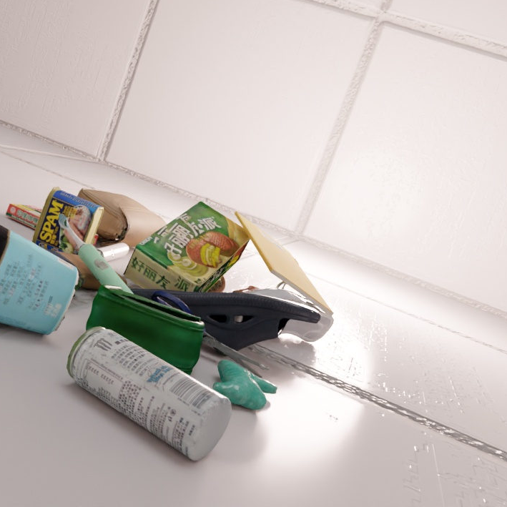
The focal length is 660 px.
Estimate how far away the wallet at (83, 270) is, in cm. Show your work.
Edge pixels: (47, 250), (97, 289)
Actual size across the line of sight ≈ 9.3 cm
Size in the image = √((97 - 47)² + (289 - 250)²) = 63 px
Depth = focal length × actual size / size in the image = 660 × 9.3 / 63 = 97.4 cm
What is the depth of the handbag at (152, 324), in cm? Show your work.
Edge pixels: (92, 301), (200, 348)
Actual size across the line of sight ≈ 13.4 cm
Size in the image = √((200 - 92)² + (348 - 301)²) = 118 px
Depth = focal length × actual size / size in the image = 660 × 13.4 / 118 = 74.9 cm
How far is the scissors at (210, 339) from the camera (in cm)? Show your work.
Edge pixels: (154, 291), (260, 375)
Actual size across the line of sight ≈ 16.8 cm
Size in the image = √((260 - 154)² + (375 - 291)²) = 135 px
Depth = focal length × actual size / size in the image = 660 × 16.8 / 135 = 82.1 cm
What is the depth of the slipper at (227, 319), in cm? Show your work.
Edge pixels: (133, 288), (320, 318)
Actual size across the line of sight ≈ 25.4 cm
Size in the image = √((320 - 133)² + (318 - 288)²) = 189 px
Depth = focal length × actual size / size in the image = 660 × 25.4 / 189 = 88.7 cm
